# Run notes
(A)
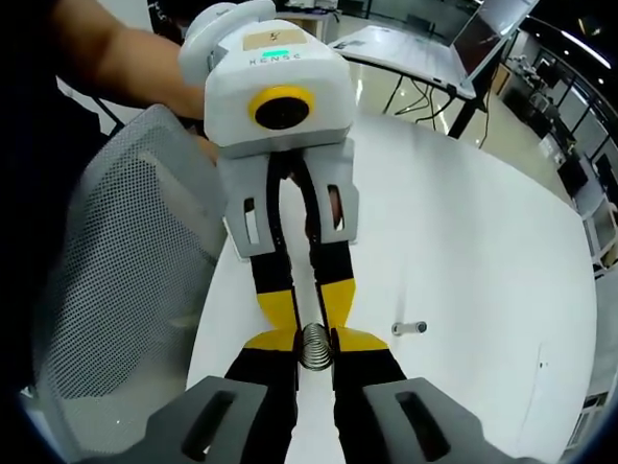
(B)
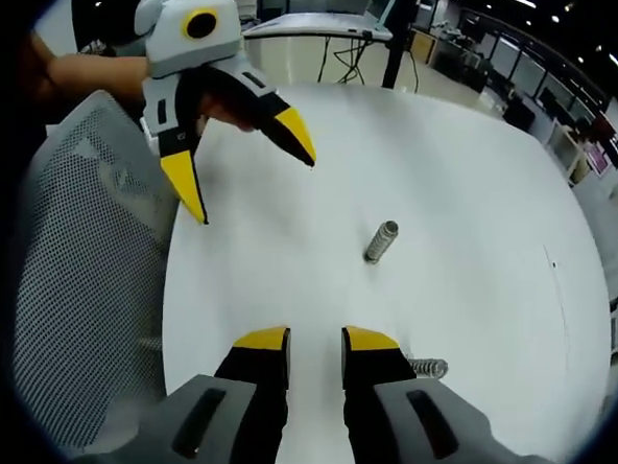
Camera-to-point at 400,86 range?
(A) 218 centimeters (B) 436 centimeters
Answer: (A) 218 centimeters
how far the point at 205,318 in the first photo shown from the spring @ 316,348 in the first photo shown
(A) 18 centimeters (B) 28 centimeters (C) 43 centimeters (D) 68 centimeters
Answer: (A) 18 centimeters
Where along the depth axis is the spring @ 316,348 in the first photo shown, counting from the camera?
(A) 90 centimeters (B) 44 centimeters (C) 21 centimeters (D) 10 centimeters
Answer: (D) 10 centimeters
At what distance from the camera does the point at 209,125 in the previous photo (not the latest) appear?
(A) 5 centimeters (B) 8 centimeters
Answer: (B) 8 centimeters
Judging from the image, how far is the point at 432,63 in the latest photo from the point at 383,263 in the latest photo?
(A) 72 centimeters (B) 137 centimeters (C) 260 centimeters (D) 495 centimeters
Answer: (D) 495 centimeters
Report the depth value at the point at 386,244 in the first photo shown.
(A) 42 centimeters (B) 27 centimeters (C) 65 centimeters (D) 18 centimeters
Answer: (B) 27 centimeters
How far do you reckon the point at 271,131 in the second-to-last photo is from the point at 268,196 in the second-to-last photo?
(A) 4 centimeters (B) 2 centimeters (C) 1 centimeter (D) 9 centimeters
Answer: (A) 4 centimeters
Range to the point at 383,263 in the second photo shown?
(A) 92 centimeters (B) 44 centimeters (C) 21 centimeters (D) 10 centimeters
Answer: (C) 21 centimeters
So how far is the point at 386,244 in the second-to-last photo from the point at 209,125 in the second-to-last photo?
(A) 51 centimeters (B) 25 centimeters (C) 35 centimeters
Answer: (B) 25 centimeters
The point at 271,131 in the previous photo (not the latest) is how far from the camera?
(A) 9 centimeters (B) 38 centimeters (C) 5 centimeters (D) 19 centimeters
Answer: (A) 9 centimeters
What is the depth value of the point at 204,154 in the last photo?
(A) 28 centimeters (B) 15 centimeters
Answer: (A) 28 centimeters
